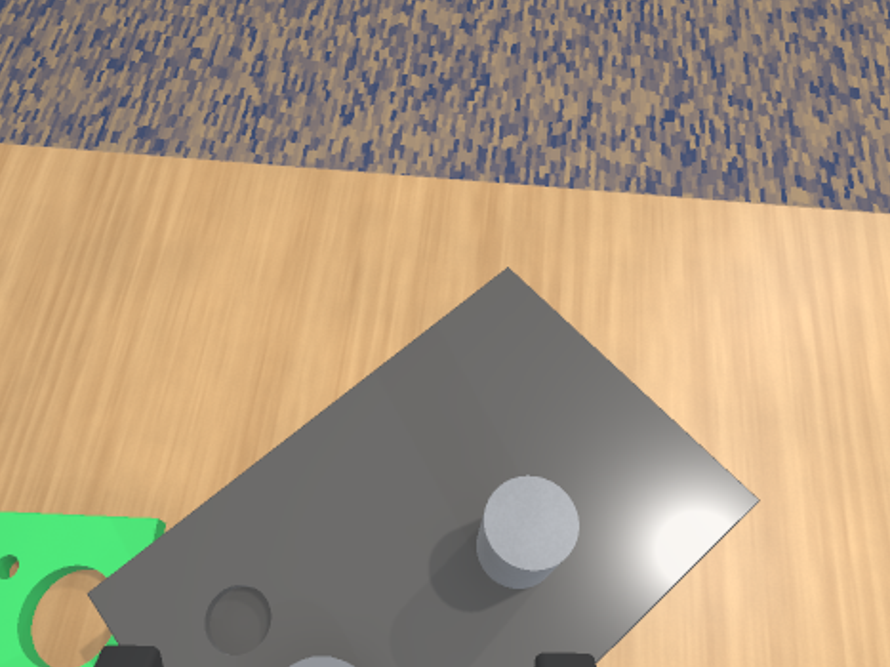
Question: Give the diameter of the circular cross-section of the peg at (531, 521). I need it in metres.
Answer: Approx. 0.021 m.

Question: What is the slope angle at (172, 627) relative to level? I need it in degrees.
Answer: Approx. 0 deg.

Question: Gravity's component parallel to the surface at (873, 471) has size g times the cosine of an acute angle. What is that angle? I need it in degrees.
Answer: Approx. 90 deg.

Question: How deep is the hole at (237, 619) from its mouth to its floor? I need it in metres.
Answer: Approx. 0.005 m.

